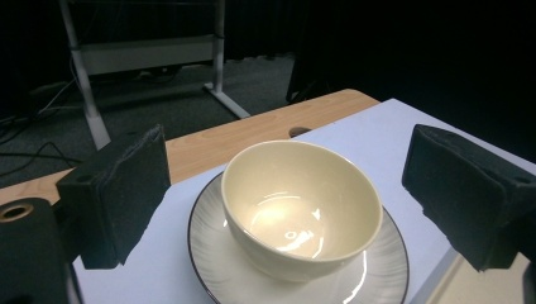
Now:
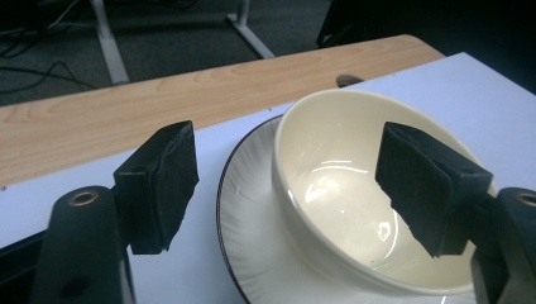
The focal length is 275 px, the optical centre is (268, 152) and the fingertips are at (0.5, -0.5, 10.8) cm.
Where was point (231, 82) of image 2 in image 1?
[202, 144]
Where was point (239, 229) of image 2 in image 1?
[208, 252]
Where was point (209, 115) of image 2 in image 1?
[184, 172]
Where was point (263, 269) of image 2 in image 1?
[226, 277]
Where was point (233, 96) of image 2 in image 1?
[203, 155]
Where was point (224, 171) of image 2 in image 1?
[192, 210]
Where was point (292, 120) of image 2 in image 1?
[236, 166]
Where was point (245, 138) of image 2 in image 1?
[209, 184]
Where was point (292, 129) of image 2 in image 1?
[238, 172]
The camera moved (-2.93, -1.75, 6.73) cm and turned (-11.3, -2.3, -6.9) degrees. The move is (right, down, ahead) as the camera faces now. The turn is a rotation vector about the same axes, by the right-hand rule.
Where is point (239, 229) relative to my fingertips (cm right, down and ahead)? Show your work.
In image 1: (208, 252)
Lens distortion: small
Without the rotation = (208, 252) rotated by (11.3, 2.3, 6.9) degrees = (214, 187)
Parallax in y = 187 - 229 = -42 px
Pixels from centre = 187 - 152 = 35 px
Depth = (focal length * move down - pixels from centre * move ahead) / parallax = (275 * (-1.75) - 35 * 6.73) / (-42) = (-481.25 - 235.55) / (-42) = -716.8 / (-42) = 17.1 cm
Right of the camera = (x - centre x) * depth / focal length = (239 - 268) * 17.1 / 275 = -1.8 cm
Down from the camera = (y - centre y) * depth / focal length = (229 - 152) * 17.1 / 275 = 4.8 cm
From the fingertips = (right, down, depth) - fingertips = (-1.8, 4.8, 17.1) - (0.5, -0.5, 10.8) = (-2.3, 5.3, 6.3) cm
Between the fingers? no
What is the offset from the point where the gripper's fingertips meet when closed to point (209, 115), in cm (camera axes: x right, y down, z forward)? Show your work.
In image 1: (184, 172)
Lens distortion: small
Without the rotation = (184, 172) rotated by (11.3, 2.3, 6.9) degrees = (197, 108)
Parallax in x = 197 - 209 = -12 px
Pixels from centre = 197 - 268 = -71 px
Depth = (focal length * move right - pixels from centre * move ahead) / parallax = (275 * (-2.93) - (-71) * 6.73) / (-12) = (-805.75 - (-477.83)) / (-12) = -327.92 / (-12) = 27.3 cm
Right of the camera = (x - centre x) * depth / focal length = (209 - 268) * 27.3 / 275 = -5.9 cm
Down from the camera = (y - centre y) * depth / focal length = (115 - 152) * 27.3 / 275 = -3.7 cm
From the fingertips = (right, down, depth) - fingertips = (-5.9, -3.7, 27.3) - (0.5, -0.5, 10.8) = (-6.4, -3.2, 16.5) cm
Between the fingers? no
